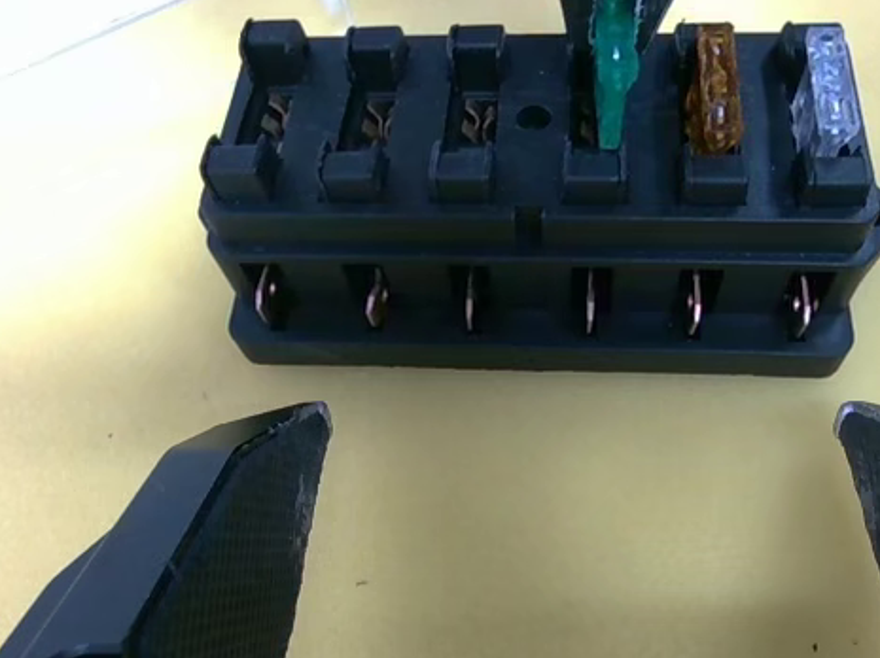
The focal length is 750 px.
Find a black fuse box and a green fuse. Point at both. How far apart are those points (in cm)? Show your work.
Black fuse box: at (413, 201), depth ≈ 9.9 cm
Green fuse: at (616, 57), depth ≈ 9.0 cm
Gap in the image plane ≈ 3.0 cm
Depth gap = 9.9 − 9.0 = 0.9 cm
Total distance = √(gap in the image plane² + depth gap²) = √(3.0² + 0.9²) = 3.1 cm
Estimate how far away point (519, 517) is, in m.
0.108
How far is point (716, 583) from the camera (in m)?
0.101
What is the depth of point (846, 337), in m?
0.108
